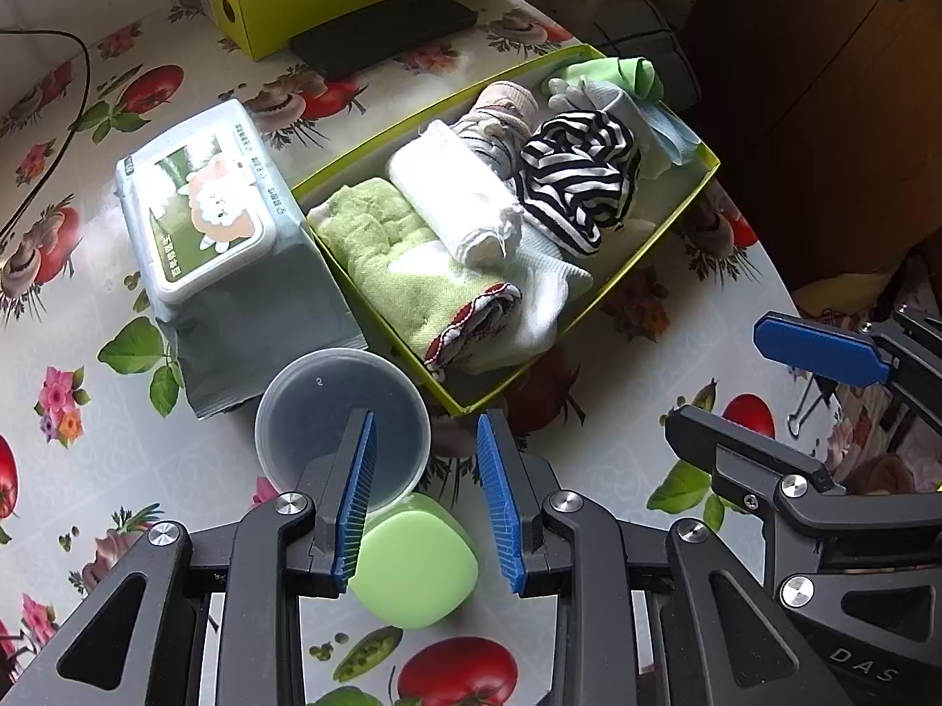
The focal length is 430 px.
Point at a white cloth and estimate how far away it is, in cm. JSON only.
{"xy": [443, 179], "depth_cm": 21.3}
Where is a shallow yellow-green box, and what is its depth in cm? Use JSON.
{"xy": [270, 1], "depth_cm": 25.7}
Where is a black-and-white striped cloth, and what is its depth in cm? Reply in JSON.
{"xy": [577, 173], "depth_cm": 22.0}
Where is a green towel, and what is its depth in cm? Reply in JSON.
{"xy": [439, 303], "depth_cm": 18.4}
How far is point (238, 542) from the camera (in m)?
0.066
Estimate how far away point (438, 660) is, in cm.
17.8
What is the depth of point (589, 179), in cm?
21.8
